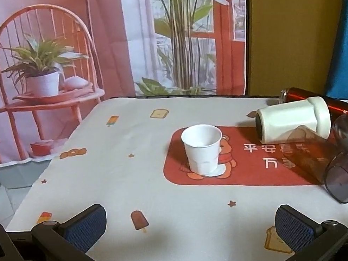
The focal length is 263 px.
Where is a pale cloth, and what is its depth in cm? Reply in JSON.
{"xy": [195, 217], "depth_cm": 36.5}
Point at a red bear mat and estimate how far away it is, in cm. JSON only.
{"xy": [244, 174], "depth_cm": 43.1}
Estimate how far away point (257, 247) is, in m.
0.316
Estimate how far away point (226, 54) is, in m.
0.813
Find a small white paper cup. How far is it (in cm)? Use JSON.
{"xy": [202, 152], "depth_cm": 40.4}
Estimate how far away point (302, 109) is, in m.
0.450
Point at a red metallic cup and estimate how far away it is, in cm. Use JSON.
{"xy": [345, 109], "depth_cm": 48.9}
